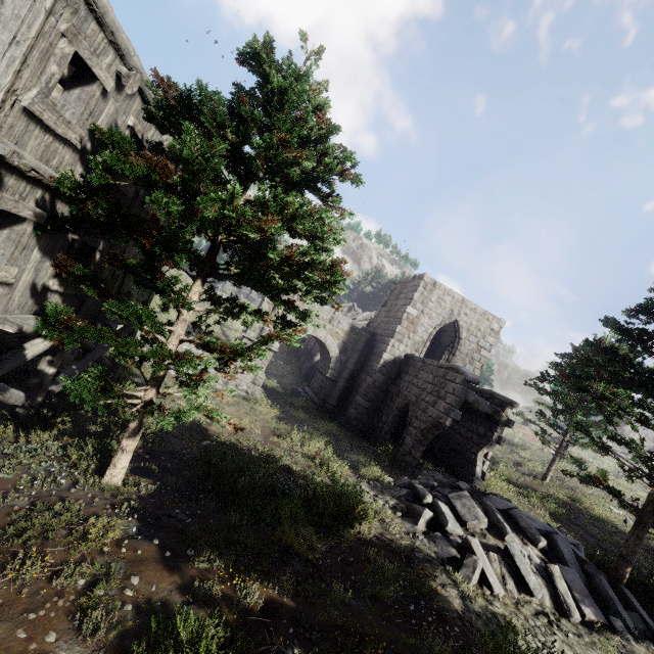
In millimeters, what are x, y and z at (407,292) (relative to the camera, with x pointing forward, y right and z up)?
(19641, 4818, 2056)

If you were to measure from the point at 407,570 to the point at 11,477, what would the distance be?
8.14 meters

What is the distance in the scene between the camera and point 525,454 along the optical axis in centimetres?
2486

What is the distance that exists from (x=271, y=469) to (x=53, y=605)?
19.6 feet

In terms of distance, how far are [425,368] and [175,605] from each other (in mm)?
13405

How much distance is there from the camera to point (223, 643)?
13.4 feet

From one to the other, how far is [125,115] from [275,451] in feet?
34.4

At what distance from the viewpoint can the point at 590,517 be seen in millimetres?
15289

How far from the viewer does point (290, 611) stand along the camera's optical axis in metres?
4.98

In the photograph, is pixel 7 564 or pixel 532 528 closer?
pixel 7 564

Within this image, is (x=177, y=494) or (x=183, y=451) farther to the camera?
(x=183, y=451)

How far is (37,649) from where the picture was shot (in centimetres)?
353

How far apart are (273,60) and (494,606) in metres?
11.8

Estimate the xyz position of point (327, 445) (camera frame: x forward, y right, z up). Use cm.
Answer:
(1434, 2, -518)

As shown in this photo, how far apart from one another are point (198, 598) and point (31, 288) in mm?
6452

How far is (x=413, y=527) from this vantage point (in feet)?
30.0

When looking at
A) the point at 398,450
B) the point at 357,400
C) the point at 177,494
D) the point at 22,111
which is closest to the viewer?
the point at 22,111

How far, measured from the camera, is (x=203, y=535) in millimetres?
5887

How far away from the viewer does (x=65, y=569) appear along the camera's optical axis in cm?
445

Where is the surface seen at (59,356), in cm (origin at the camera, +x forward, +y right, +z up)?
(852, -696, -76)

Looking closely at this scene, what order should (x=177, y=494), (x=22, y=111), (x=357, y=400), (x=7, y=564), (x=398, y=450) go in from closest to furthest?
(x=7, y=564)
(x=22, y=111)
(x=177, y=494)
(x=398, y=450)
(x=357, y=400)

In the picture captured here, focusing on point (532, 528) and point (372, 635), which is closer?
point (372, 635)

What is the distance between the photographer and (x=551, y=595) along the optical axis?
772 cm
